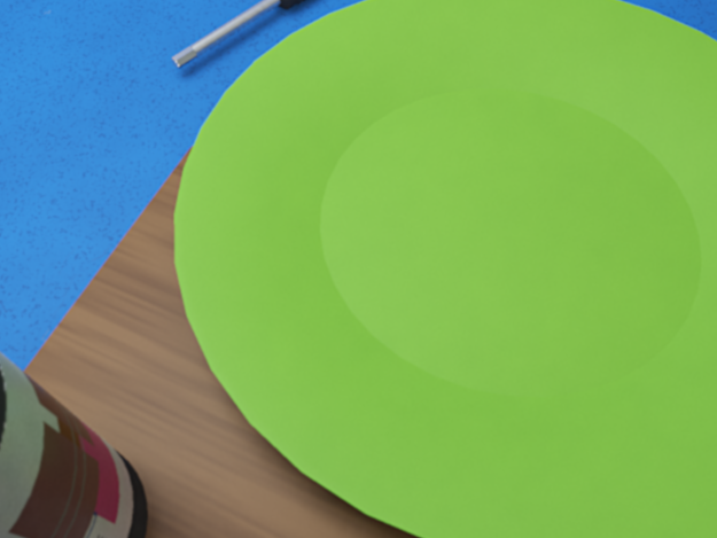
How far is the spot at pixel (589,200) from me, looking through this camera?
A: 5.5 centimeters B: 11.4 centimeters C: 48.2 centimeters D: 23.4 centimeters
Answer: D: 23.4 centimeters
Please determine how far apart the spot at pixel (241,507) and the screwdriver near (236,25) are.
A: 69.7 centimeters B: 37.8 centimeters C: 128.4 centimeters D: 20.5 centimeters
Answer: D: 20.5 centimeters
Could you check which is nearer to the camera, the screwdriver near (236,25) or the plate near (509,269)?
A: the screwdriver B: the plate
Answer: B: the plate
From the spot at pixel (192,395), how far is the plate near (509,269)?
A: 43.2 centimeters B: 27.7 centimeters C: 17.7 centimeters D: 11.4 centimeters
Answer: D: 11.4 centimeters
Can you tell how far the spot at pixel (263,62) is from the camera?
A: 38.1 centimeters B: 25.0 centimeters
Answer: B: 25.0 centimeters
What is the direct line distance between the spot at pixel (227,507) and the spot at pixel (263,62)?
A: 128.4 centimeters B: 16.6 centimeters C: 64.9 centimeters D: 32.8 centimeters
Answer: B: 16.6 centimeters
